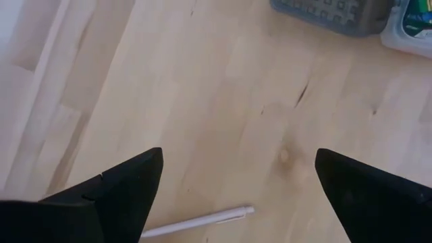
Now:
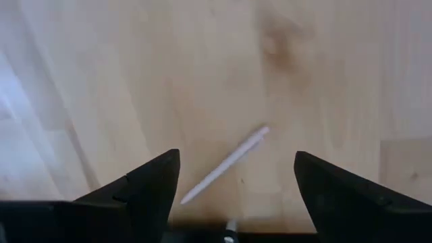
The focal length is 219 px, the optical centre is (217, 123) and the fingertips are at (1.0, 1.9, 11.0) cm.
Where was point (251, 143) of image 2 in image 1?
[234, 214]
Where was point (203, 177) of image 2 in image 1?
[175, 222]
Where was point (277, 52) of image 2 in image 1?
[286, 162]
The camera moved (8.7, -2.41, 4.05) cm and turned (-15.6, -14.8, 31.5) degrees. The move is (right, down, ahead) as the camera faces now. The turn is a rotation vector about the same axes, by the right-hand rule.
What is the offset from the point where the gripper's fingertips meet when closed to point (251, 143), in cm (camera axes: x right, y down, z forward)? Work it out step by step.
In image 1: (234, 214)
Lens distortion: small
Corrected for the turn = (234, 214) rotated by (15.6, 14.8, -31.5) degrees = (319, 119)
Disparity in x = 319 - 251 = 68 px
Pixels from centre = 319 - 217 = 102 px
Depth = (focal length × move right - pixels from centre × move ahead) / disparity = (219 × 8.7 - 102 × 4.05) / 68 = (1905.3 - 413.1) / 68 = 1492.2 / 68 = 21.9 cm
Right of the camera = (x - centre x) × depth / focal length = (251 - 217) × 21.9 / 219 = 3.4 cm
Down from the camera = (y - centre y) × depth / focal length = (143 - 123) × 21.9 / 219 = 2.0 cm
Offset = (right, down, depth) - fingertips = (3.4, 2.0, 21.9) - (1.0, 1.9, 11.0) = (2.4, 0.1, 10.9) cm
Is that point where the fingertips would close? no
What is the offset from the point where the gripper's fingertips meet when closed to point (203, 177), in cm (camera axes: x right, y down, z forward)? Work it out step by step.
In image 1: (175, 222)
Lens distortion: small
Corrected for the turn = (175, 222) rotated by (15.6, 14.8, -31.5) degrees = (269, 152)
Disparity in x = 269 - 203 = 66 px
Pixels from centre = 269 - 217 = 52 px
Depth = (focal length × move right - pixels from centre × move ahead) / disparity = (219 × 8.7 - 52 × 4.05) / 66 = (1905.3 - 210.6) / 66 = 1694.7 / 66 = 25.7 cm
Right of the camera = (x - centre x) × depth / focal length = (203 - 217) × 25.7 / 219 = -1.6 cm
Down from the camera = (y - centre y) × depth / focal length = (177 - 123) × 25.7 / 219 = 6.3 cm
Offset = (right, down, depth) - fingertips = (-1.6, 6.3, 25.7) - (1.0, 1.9, 11.0) = (-2.6, 4.4, 14.7) cm
Is that point where the fingertips would close? no
